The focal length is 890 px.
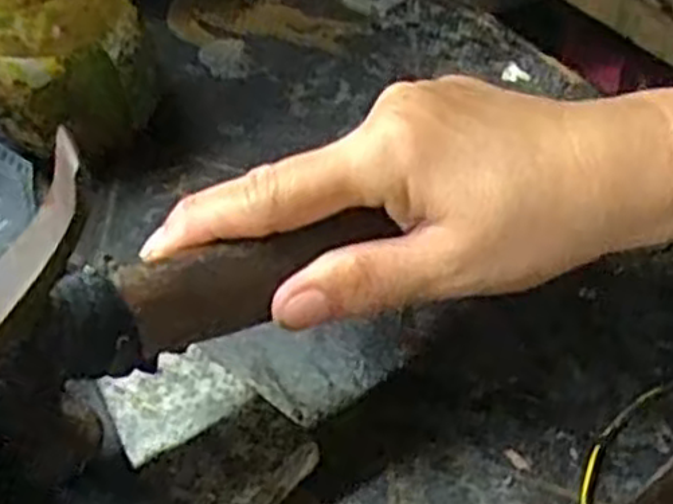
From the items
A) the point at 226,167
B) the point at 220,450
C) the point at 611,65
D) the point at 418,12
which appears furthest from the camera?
the point at 611,65

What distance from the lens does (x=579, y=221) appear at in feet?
0.82

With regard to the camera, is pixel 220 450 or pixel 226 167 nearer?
pixel 220 450

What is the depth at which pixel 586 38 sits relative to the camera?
1.25 metres

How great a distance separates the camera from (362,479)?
294 mm

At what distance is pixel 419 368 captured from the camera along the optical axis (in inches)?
12.48

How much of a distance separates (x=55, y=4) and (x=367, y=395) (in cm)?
19.5

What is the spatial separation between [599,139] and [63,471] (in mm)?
192

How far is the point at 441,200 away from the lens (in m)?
0.26

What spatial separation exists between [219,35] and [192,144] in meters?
0.08

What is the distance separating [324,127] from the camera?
0.41 meters

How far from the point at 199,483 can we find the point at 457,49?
258 mm

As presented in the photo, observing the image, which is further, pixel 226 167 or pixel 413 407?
pixel 226 167

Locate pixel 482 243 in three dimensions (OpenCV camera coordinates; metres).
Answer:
(0.042, -0.002, 0.255)

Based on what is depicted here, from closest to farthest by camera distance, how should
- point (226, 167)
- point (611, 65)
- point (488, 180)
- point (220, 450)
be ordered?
point (488, 180), point (220, 450), point (226, 167), point (611, 65)

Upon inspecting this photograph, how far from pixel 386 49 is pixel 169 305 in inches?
9.32

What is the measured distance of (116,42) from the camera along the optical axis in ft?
1.25

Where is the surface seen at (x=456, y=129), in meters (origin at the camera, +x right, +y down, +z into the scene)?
(0.035, -0.035, 0.258)

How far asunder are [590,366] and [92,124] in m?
0.23

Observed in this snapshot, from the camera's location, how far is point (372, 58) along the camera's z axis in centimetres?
44.4

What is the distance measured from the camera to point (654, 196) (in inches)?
9.97

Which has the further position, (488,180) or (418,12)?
(418,12)

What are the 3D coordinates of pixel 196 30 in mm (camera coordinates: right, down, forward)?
(-71, -113, 471)
